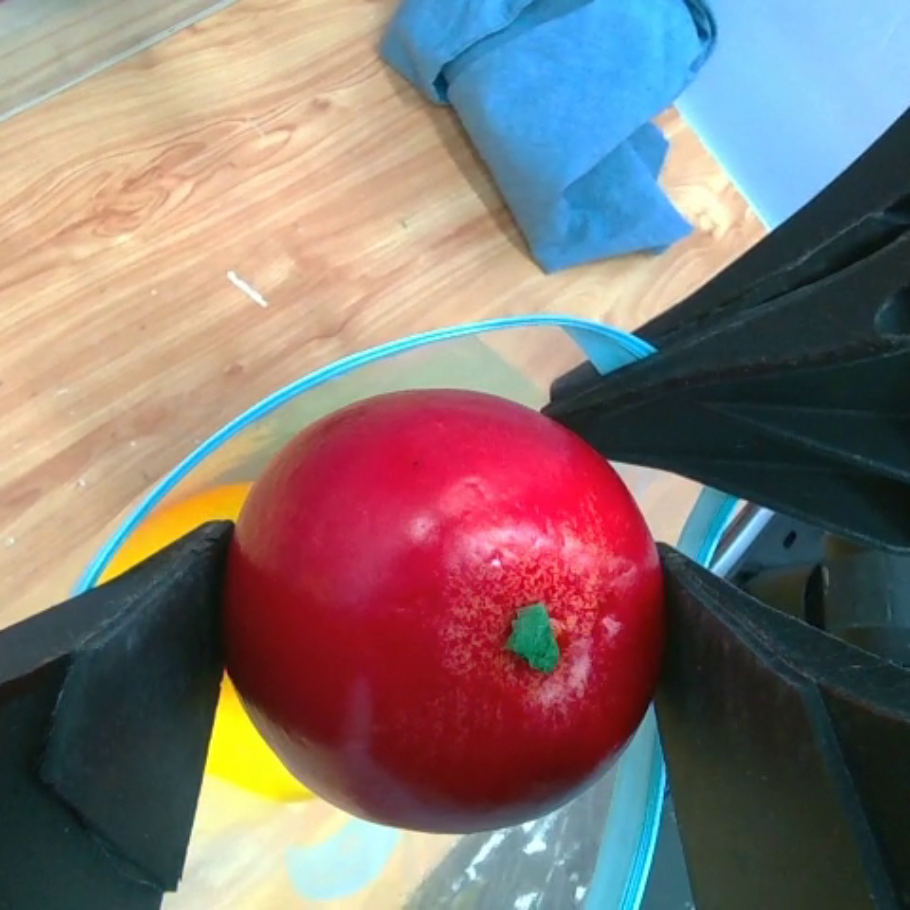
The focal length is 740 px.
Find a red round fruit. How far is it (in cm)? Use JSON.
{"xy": [418, 522], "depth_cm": 10.7}
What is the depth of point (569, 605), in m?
0.109
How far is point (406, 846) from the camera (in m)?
0.360
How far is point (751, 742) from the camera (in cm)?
9.4
